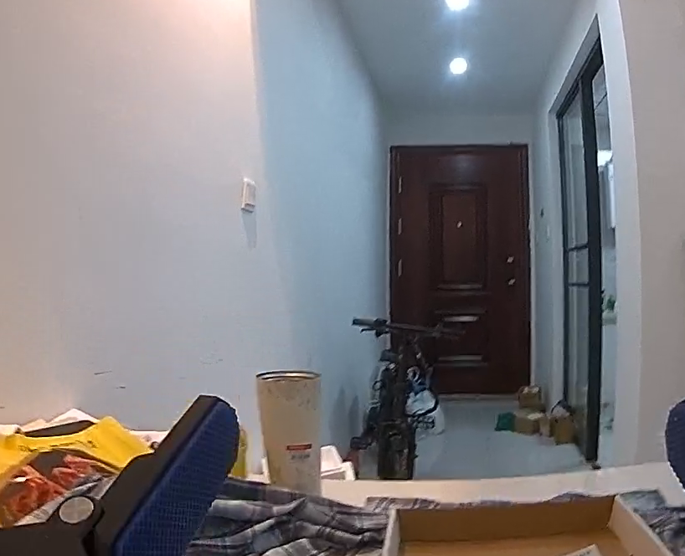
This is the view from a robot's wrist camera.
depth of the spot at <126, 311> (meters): 0.98
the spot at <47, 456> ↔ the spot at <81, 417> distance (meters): 0.34
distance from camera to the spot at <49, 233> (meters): 0.76
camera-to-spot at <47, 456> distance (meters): 0.45
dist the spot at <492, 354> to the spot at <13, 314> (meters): 3.98
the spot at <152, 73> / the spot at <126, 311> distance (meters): 0.50
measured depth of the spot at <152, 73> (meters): 1.01
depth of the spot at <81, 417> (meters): 0.77
